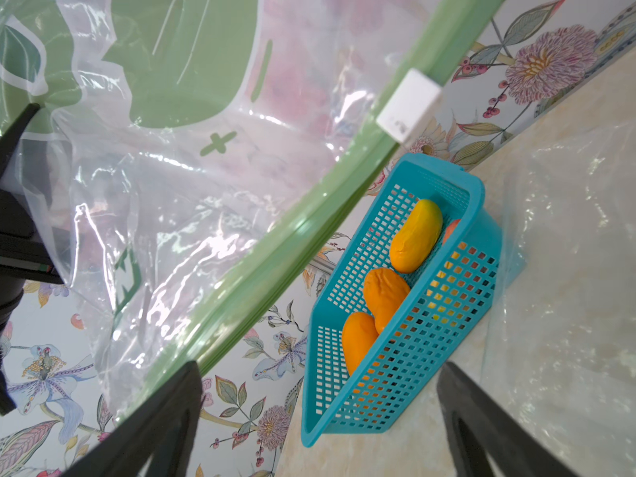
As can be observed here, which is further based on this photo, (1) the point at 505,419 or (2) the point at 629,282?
(2) the point at 629,282

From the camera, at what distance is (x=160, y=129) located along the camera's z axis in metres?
0.149

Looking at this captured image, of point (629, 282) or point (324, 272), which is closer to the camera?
point (629, 282)

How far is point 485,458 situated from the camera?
0.082 metres

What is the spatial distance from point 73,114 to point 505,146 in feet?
1.534

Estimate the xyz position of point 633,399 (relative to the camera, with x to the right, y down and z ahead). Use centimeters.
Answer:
(19.7, 9.4, 16.6)

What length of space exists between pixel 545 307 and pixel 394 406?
199 millimetres

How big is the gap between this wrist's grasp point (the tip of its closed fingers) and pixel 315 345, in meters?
0.404

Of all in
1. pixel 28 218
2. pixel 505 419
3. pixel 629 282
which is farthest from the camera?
pixel 629 282

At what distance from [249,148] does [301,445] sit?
0.642 m

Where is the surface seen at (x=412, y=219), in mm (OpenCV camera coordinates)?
(150, -29, 421)

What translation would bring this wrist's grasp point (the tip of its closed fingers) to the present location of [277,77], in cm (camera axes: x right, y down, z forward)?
(-2.2, -11.8, 2.6)

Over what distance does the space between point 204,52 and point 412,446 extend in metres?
0.395

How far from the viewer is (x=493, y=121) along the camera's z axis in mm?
390

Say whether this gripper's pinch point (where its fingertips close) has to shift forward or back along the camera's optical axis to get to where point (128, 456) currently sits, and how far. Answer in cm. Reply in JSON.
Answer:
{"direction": "back", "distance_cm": 3.9}

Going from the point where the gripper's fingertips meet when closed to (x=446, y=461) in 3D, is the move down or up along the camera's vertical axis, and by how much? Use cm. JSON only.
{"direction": "down", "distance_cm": 15.6}

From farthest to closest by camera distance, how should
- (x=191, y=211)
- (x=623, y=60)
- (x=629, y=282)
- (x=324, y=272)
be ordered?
(x=324, y=272) → (x=623, y=60) → (x=629, y=282) → (x=191, y=211)

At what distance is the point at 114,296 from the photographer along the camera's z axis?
160mm

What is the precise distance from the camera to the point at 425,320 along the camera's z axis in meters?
0.272

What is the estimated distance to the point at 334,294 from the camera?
53.6 cm

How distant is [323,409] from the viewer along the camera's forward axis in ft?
1.237

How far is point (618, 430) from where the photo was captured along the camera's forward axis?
16.7 centimetres

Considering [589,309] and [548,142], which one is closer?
[589,309]

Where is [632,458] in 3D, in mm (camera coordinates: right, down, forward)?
(185, 121, 158)

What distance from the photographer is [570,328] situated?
0.211 m

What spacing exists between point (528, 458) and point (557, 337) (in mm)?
218

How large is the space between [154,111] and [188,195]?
0.165ft
